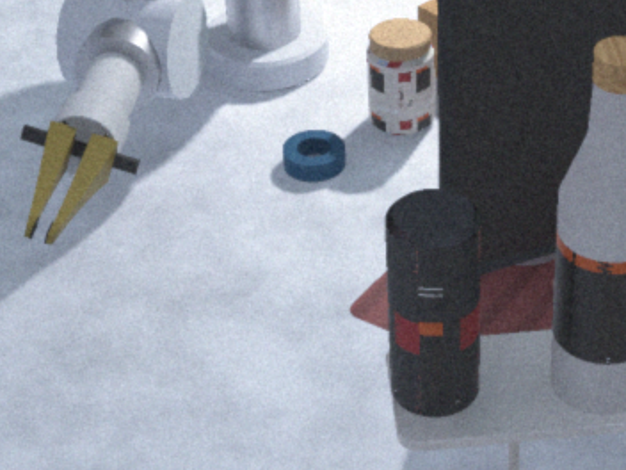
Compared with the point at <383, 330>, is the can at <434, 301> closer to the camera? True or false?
true
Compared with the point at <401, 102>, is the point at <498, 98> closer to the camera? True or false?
true
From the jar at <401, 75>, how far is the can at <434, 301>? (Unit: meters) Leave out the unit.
0.62
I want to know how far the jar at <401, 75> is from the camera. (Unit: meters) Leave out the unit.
1.46
